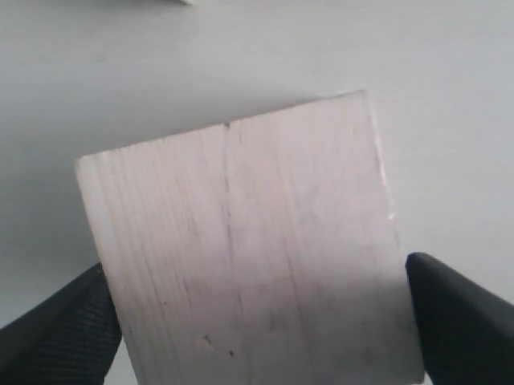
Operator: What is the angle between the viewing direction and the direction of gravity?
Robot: 15 deg.
